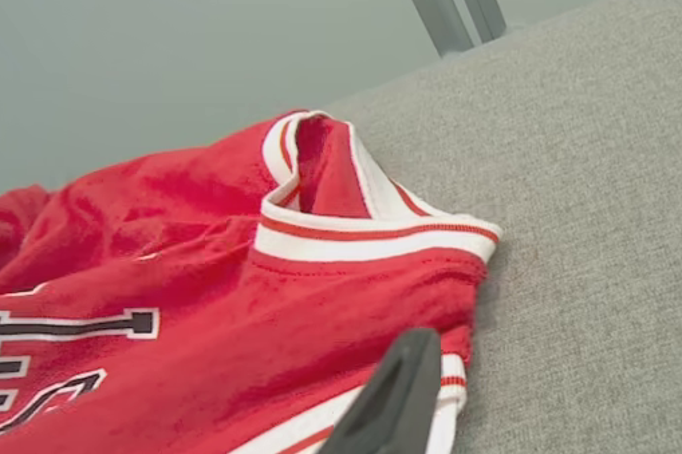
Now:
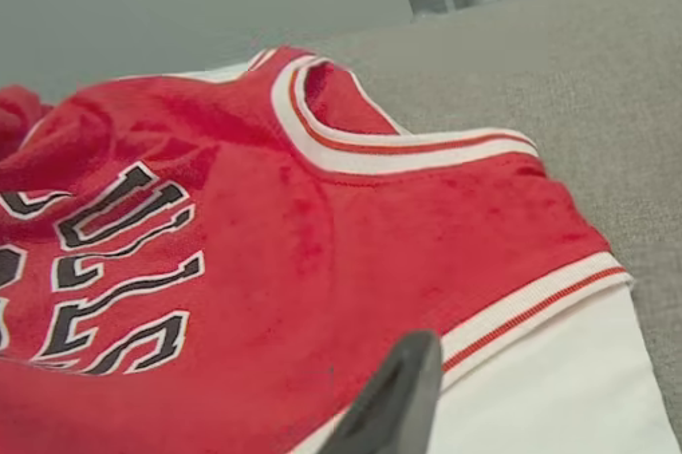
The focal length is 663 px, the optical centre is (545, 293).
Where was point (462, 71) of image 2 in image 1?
[491, 112]
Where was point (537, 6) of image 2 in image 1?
[568, 26]
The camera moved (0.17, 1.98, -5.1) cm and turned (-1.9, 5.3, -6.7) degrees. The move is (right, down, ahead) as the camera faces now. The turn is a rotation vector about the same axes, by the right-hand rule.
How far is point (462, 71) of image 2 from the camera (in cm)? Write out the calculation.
In image 1: (491, 112)
Lens distortion: small
Without the rotation = (491, 112) rotated by (1.9, -5.3, 6.7) degrees = (451, 77)
Parallax in x = 451 − 462 = -11 px
Pixels from centre = 451 − 545 = -94 px
Depth = (focal length × move right − pixels from centre × move ahead) ÷ parallax = (663 × 0.17 − (-94) × (-5.1)) ÷ (-11) = (112.71 − 479.4) ÷ (-11) = -366.69 ÷ (-11) = 33.3 cm
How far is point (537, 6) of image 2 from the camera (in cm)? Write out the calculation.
In image 1: (568, 26)
Lens distortion: small
Without the rotation = (568, 26) rotated by (1.9, -5.3, 6.7) degrees = (539, 1)
Parallax in y = 1 − 6 = -5 px, too small to triangulate
Depth ≈ 39.6 cm
